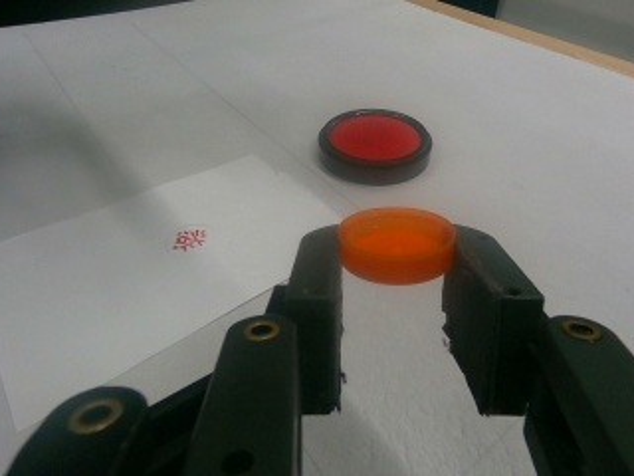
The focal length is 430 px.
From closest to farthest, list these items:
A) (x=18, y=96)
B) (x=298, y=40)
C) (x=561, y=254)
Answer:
(x=561, y=254) → (x=18, y=96) → (x=298, y=40)

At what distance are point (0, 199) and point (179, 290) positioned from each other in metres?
0.13

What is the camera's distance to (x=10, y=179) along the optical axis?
25.9 cm

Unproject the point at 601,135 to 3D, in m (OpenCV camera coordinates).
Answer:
(0.193, -0.070, 0.275)

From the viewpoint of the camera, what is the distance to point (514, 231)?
0.21 metres

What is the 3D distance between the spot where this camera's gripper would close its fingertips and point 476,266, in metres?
0.04

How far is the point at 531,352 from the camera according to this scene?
68 mm

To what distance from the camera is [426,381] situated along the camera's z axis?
0.15 metres

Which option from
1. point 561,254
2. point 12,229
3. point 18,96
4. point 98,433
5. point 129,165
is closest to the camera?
point 98,433

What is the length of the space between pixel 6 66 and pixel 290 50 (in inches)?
9.12

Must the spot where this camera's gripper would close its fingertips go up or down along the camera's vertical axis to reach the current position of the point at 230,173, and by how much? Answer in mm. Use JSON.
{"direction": "up", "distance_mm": 44}

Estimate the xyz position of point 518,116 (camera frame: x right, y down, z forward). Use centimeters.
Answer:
(14.5, -8.8, 29.8)

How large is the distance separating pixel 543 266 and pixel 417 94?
7.31 inches

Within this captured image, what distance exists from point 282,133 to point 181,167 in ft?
0.22

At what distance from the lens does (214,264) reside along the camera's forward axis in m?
0.20

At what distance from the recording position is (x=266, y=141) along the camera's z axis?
0.924ft

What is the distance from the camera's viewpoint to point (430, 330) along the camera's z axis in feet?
0.56

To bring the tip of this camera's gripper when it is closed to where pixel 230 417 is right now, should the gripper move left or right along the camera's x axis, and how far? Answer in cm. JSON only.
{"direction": "left", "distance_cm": 2.9}

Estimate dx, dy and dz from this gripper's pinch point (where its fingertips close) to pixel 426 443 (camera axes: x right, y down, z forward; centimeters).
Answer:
(1.7, 6.1, 2.7)

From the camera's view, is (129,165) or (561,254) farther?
(129,165)

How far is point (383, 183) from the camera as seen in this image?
0.24 m

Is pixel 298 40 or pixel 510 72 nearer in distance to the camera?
pixel 510 72

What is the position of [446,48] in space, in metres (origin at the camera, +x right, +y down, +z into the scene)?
(0.123, -0.179, 0.396)

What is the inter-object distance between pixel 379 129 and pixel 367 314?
134 millimetres

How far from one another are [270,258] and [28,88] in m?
0.27

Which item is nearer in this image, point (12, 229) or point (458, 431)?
point (458, 431)

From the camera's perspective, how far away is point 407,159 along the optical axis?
0.24 meters
